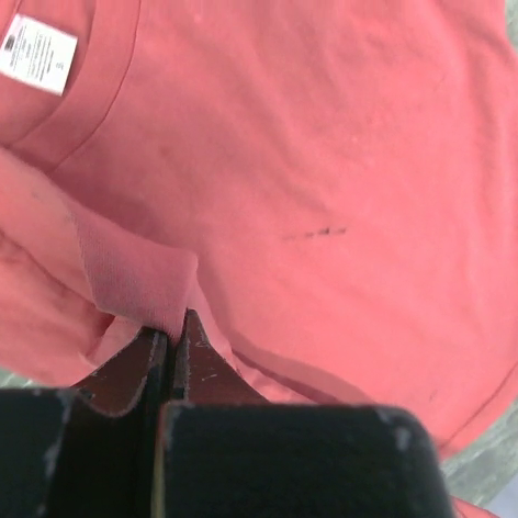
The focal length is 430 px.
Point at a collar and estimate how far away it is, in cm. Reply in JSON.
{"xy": [134, 299], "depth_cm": 14.2}
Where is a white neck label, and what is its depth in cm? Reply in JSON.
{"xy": [35, 53], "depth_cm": 19.5}
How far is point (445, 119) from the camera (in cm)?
30.1
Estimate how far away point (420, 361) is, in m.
0.420
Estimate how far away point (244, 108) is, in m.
0.244
